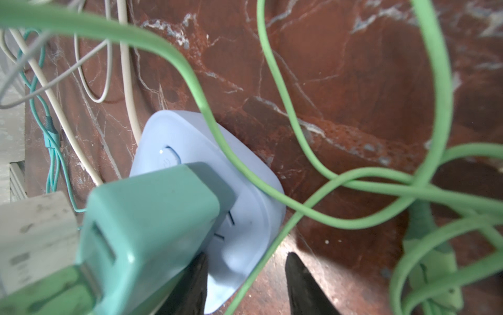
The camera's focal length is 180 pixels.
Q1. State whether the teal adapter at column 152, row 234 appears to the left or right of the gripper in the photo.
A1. left

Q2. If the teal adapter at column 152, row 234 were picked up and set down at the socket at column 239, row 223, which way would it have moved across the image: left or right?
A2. right

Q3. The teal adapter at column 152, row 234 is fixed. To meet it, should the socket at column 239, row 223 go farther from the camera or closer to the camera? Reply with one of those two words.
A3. closer

